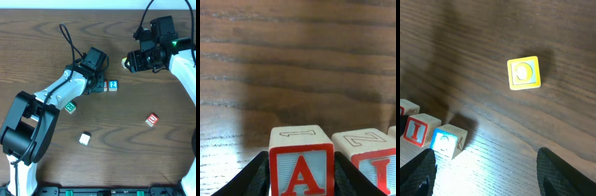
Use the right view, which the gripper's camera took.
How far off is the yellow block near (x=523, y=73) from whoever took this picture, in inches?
6.8 inches
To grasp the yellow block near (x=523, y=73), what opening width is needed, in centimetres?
2.9 centimetres
